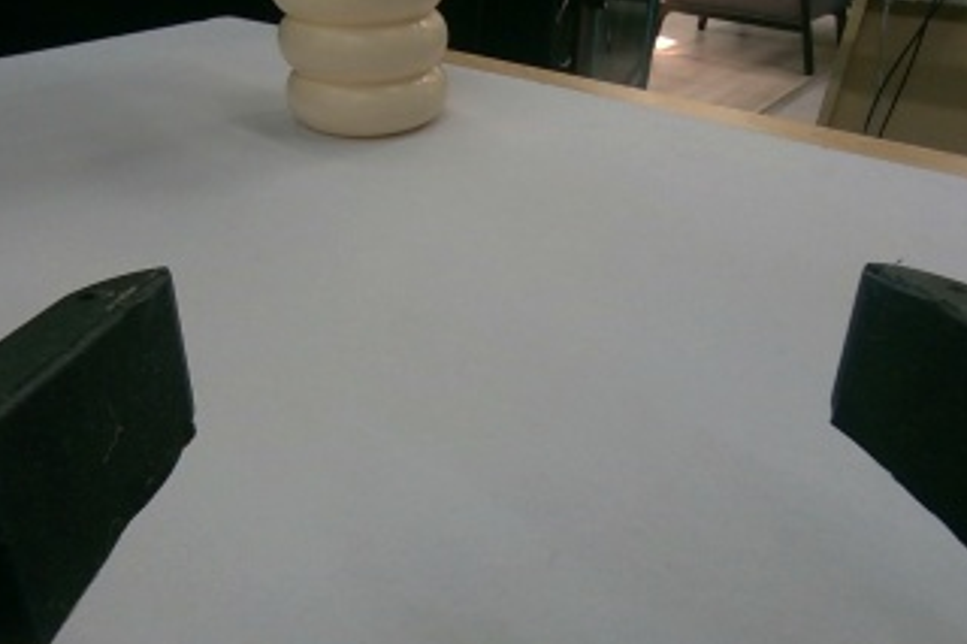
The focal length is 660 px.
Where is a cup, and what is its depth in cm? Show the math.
Location: (364, 43)
Edges: (279, 37), (445, 37)
Apparent span = 445 - 279 = 166 px
Real span ≈ 9.6 cm
Distance from the camera = focal length × real span / apparent span = 660 × 9.6 / 166 = 38.2 cm
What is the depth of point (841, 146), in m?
0.44
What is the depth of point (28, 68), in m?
0.54
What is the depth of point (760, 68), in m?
3.18
